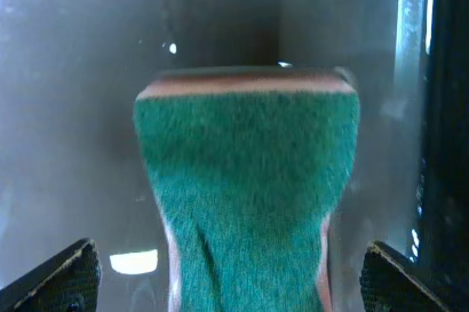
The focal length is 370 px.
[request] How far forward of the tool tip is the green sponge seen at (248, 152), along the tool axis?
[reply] 0.7 cm
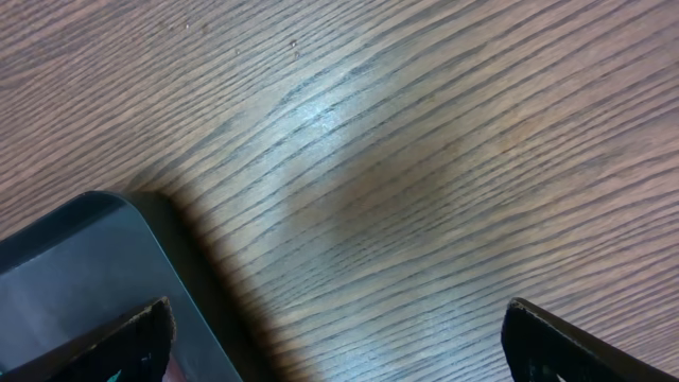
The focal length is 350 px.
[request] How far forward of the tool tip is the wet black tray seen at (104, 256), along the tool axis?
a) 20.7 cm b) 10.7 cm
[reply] b)
